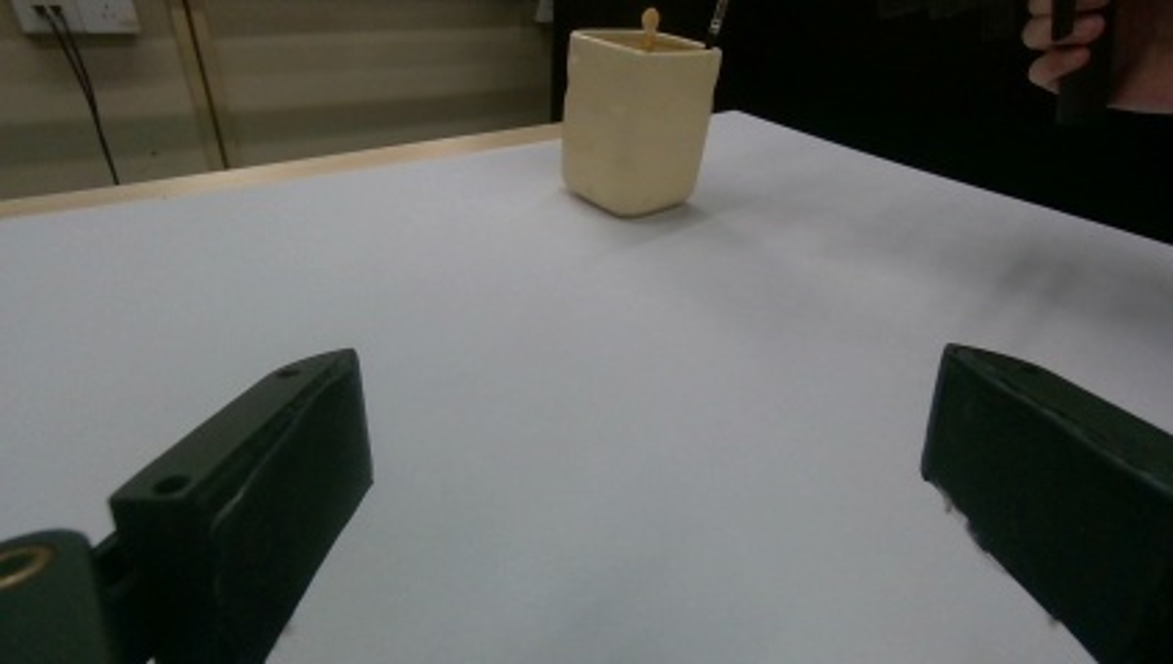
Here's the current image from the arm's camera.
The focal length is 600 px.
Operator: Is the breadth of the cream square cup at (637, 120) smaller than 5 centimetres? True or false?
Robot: False
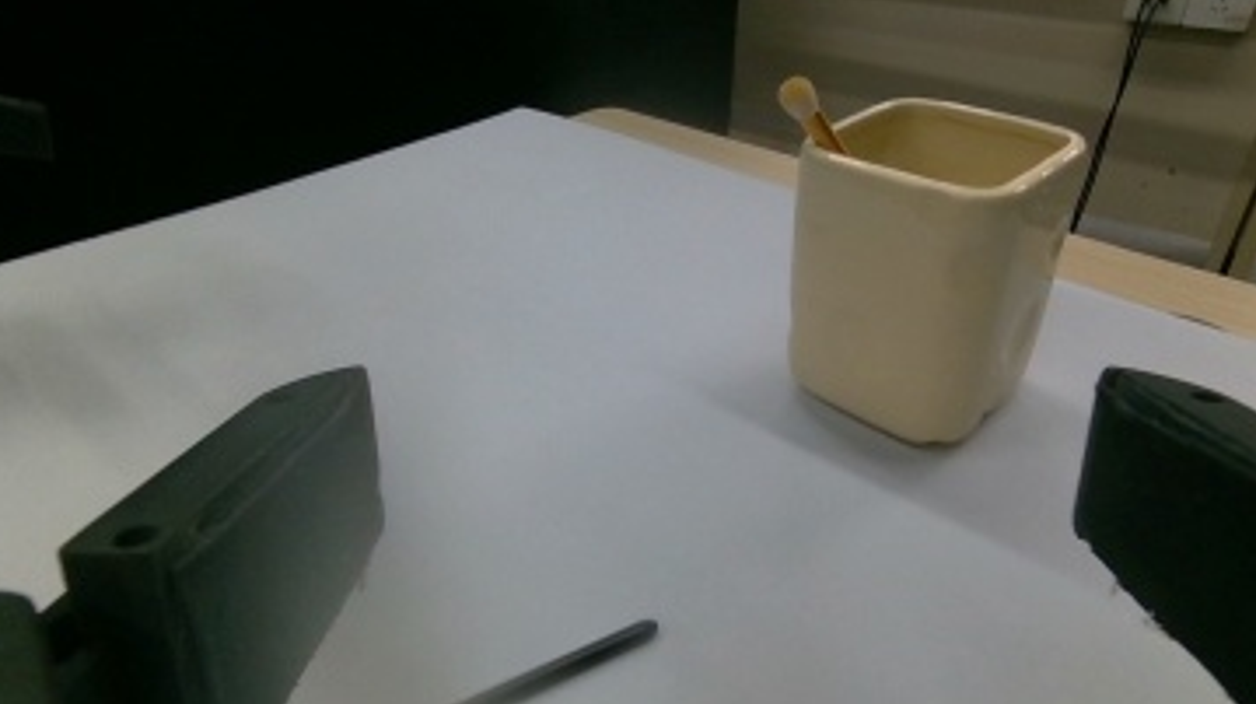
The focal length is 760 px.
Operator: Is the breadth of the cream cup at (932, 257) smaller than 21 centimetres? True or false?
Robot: True
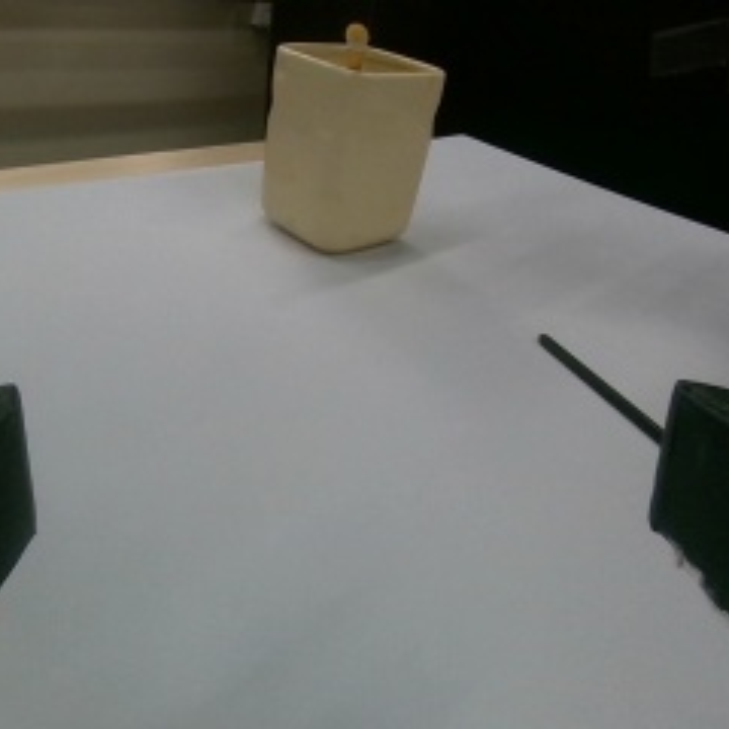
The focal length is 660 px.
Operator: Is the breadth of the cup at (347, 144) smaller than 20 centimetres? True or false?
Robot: True
